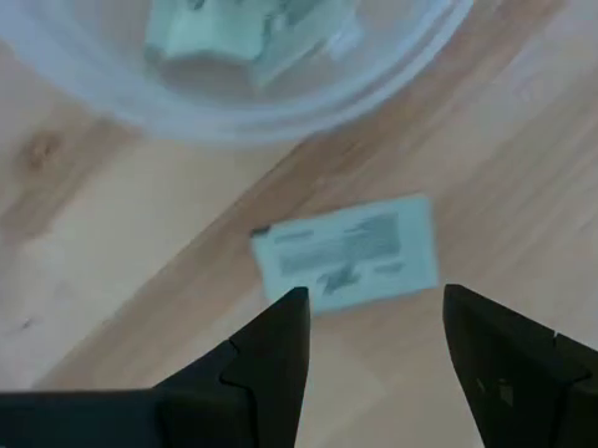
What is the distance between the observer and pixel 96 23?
0.128 metres

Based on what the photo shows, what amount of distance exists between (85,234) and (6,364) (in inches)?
2.28

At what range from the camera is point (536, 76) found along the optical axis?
131 mm

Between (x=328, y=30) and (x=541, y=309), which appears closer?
(x=328, y=30)

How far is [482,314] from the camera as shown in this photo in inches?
3.20

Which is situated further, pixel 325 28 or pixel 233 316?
pixel 233 316

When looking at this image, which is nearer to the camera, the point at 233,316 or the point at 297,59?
the point at 297,59

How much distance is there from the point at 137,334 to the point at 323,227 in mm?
78

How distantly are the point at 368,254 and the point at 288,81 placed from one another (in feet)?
0.214

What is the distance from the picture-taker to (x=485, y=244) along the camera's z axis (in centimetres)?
14.5

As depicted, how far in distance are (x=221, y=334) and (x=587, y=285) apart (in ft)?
0.471

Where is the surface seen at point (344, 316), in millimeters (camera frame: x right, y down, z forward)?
(17, 35, 151)

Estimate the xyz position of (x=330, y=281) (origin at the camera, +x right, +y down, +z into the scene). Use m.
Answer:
(0.012, 0.021, 0.147)

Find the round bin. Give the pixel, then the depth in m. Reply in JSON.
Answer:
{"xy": [247, 86], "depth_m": 0.131}

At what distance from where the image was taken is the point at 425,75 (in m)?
0.132

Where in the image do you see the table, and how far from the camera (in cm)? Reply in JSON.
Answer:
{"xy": [558, 162], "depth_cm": 13.8}

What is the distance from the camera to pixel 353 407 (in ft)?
0.523

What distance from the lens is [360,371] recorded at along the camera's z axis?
0.156 meters

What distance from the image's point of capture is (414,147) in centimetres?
13.7
